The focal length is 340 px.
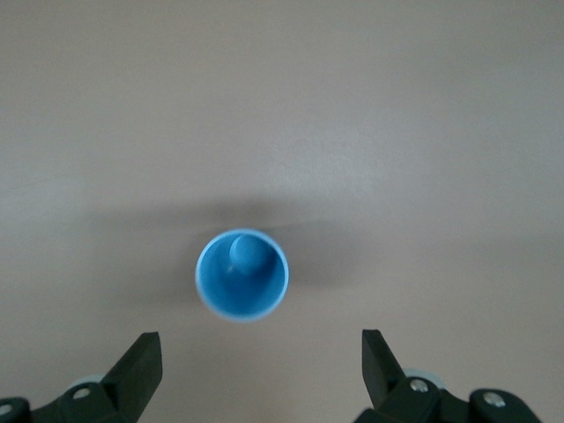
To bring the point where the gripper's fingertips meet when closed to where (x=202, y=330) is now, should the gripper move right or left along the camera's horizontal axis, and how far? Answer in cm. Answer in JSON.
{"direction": "left", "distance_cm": 9.1}

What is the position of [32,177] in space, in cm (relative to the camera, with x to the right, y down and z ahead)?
(-30.3, -4.2, 40.6)

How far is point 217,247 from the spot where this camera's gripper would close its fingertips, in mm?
197

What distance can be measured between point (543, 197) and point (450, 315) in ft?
0.601

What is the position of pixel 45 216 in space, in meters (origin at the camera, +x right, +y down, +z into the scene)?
(-0.290, 0.004, 0.409)

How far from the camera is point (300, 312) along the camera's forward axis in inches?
16.60

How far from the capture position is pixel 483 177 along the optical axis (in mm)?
412

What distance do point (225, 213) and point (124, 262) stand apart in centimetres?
13.7

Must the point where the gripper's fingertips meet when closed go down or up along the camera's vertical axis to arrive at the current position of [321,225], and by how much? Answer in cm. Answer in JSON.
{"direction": "up", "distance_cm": 4.5}

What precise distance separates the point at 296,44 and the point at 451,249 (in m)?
0.311

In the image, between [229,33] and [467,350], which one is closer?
[229,33]

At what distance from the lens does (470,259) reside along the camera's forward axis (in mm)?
419

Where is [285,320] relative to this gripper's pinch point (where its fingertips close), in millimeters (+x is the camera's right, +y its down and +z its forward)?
(13, 73, 258)

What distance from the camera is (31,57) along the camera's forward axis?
0.397 m

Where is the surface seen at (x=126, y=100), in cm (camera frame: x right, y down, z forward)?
(-18.7, -13.3, 40.1)

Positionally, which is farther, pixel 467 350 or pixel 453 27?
pixel 467 350

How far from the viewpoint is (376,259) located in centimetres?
41.8

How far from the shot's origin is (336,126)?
40.6 cm

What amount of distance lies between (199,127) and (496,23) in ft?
1.221

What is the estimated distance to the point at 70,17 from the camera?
394 millimetres

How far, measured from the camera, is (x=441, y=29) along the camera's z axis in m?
0.399

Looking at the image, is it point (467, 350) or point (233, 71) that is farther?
point (467, 350)

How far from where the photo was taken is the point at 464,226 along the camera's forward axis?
416mm

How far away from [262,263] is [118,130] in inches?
9.17
